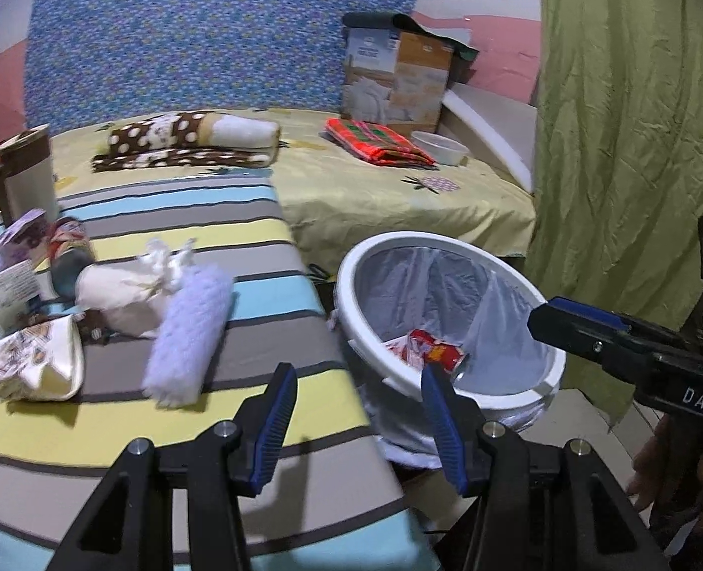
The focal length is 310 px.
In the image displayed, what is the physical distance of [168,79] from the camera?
0.94 meters

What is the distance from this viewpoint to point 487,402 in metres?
0.19

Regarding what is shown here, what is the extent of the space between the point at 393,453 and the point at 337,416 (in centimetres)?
9.9

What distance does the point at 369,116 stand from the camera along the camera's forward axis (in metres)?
1.19

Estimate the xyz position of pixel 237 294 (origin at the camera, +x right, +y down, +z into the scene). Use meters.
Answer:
(-0.093, 0.007, 0.240)

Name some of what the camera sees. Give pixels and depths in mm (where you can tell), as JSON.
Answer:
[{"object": "small printed can", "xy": [70, 251]}, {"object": "lavender fuzzy roll", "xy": [189, 336], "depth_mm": 167}, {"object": "bed", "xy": [362, 186], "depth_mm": 669}, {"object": "cardboard box", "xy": [397, 77], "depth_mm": 979}, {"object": "striped table", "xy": [272, 256], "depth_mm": 286}, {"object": "white bowl", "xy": [439, 146]}]

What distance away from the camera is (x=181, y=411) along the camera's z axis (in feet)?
0.50

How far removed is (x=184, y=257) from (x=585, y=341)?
26.6 centimetres

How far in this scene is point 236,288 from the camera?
24.5cm

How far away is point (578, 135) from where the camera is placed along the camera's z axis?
693 millimetres

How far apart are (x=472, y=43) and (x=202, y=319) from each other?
1579 mm

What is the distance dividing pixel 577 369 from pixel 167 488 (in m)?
1.18

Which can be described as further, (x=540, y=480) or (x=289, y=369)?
(x=289, y=369)

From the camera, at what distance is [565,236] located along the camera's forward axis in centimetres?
79.3

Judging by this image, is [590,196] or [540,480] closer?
[540,480]

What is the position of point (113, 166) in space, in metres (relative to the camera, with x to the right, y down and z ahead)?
(-0.595, -0.300, 0.555)

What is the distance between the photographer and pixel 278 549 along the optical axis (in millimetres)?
106

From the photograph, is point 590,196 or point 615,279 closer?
point 615,279
